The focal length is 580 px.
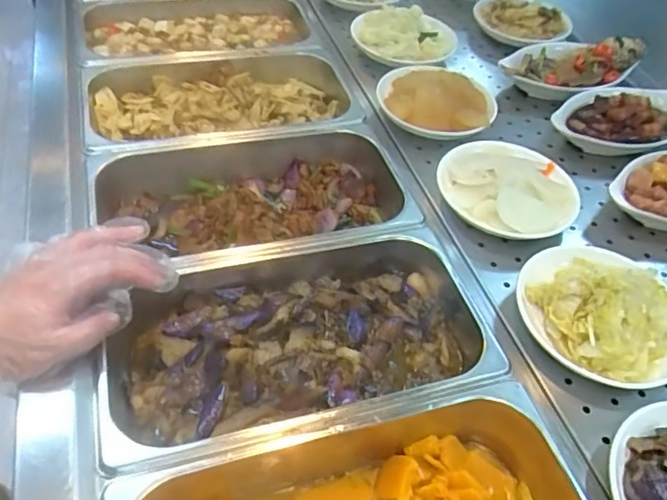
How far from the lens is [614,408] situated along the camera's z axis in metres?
0.458

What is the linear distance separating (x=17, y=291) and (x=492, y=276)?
40.2cm

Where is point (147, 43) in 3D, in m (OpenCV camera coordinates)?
(-0.262, -0.291, 0.813)

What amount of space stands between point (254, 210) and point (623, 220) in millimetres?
394

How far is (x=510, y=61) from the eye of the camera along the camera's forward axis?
0.762m

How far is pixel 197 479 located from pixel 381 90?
0.490 metres

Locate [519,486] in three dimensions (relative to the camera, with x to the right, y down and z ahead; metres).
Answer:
(0.148, 0.188, 0.458)

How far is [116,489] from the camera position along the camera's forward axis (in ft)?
1.258

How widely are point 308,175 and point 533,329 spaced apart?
1.023 ft

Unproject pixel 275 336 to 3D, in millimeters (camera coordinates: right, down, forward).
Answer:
(-51, 76, 507)

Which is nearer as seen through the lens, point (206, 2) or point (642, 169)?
point (642, 169)

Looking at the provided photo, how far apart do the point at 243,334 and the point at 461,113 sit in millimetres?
368

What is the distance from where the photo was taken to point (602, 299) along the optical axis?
473mm

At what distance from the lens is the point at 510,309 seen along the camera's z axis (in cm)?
52.9

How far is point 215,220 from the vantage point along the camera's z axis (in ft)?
2.008

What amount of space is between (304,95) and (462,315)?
1.244ft

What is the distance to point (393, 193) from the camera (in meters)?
0.664

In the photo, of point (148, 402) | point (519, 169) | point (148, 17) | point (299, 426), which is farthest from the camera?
point (148, 17)

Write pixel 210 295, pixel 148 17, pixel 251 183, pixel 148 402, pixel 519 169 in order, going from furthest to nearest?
1. pixel 148 17
2. pixel 251 183
3. pixel 519 169
4. pixel 210 295
5. pixel 148 402

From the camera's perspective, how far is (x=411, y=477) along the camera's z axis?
1.456 feet

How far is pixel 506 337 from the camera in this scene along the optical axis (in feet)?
1.691

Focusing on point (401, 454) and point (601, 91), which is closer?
point (401, 454)

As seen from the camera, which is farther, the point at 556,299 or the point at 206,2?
the point at 206,2
